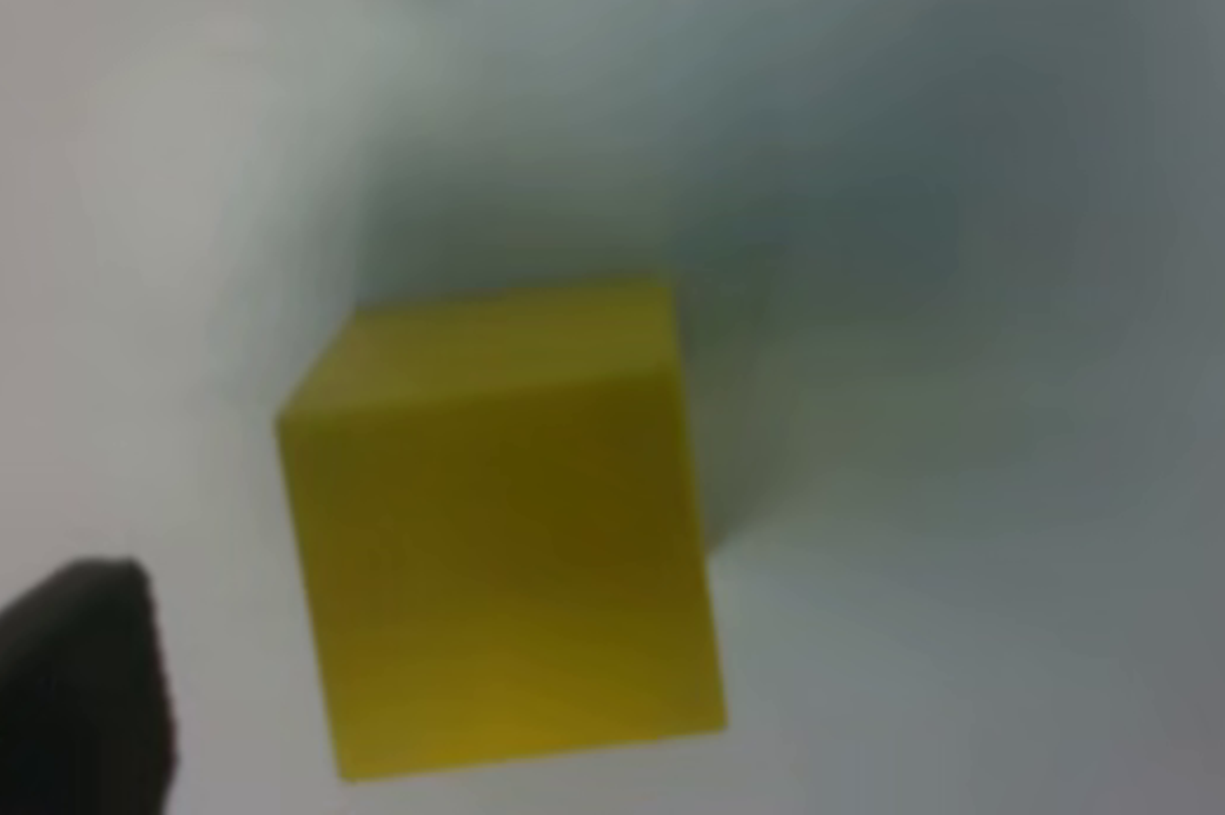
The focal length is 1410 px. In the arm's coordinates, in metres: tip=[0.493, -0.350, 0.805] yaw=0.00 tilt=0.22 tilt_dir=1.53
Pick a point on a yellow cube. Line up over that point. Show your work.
Yellow cube: pixel (502, 521)
Spot straight below the gripper: (695, 525)
Error right in the image ~ -0.020 m
Error up in the image ~ 0.000 m
Image right, in the arm's axes = (cos(yaw), sin(yaw)) = (cos(0.00), sin(0.00)) = (1.000, 0.000)
Image up, in the arm's axes = (-sin(yaw), cos(yaw)) = (0.000, 1.000)
Move = error right * image right + error up * image up = -0.020 * (1.000, 0.000) + 0.000 * (0.000, 1.000) = (-0.020, 0.000) m
Target = tip + move = (0.493, -0.350) + (-0.020, 0.000) = (0.473, -0.350) m
Distance to move = sqrt((-0.020)**2 + 0.000**2) = 0.02000 m
Already lined up (within 0.02 m)? 0.02000 >= 0.02, so no
